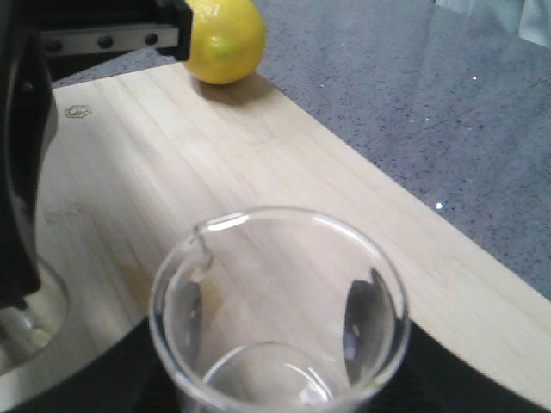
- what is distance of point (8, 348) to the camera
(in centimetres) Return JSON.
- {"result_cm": 11.6}
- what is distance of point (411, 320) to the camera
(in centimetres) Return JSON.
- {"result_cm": 9.4}
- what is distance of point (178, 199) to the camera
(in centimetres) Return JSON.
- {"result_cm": 22.8}
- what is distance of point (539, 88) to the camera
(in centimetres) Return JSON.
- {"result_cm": 38.3}
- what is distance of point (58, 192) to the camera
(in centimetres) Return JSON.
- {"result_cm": 22.8}
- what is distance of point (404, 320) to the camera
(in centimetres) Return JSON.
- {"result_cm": 9.1}
